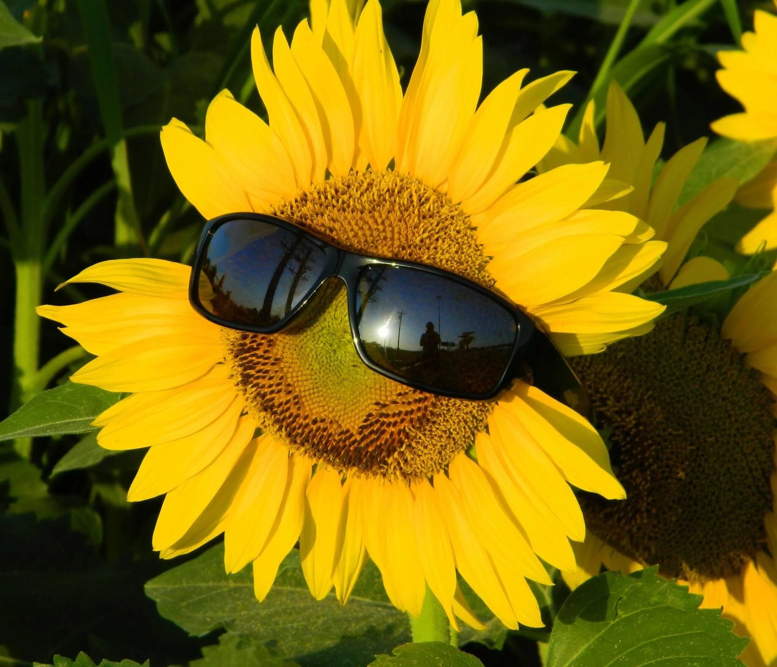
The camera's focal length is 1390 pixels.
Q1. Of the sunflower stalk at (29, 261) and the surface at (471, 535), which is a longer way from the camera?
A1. The sunflower stalk at (29, 261) lies farther out.

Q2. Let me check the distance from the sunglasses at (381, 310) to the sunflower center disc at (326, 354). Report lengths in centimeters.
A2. My estimate is 3.6 centimeters.

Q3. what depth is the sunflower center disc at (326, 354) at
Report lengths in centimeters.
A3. 57.1 centimeters.

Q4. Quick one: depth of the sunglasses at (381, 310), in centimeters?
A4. Estimated at 54.9 centimeters.

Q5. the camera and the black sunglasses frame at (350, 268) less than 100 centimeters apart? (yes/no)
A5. Yes

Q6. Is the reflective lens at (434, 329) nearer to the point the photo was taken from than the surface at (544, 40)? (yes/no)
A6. Yes

